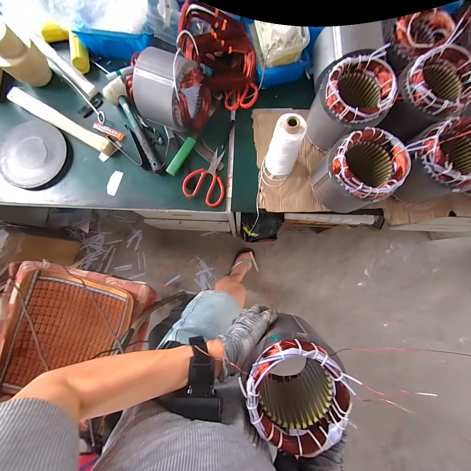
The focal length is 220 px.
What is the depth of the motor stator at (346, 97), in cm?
51.1
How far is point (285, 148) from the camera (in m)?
0.474
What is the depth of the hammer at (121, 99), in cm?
59.0
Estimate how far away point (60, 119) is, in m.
0.589
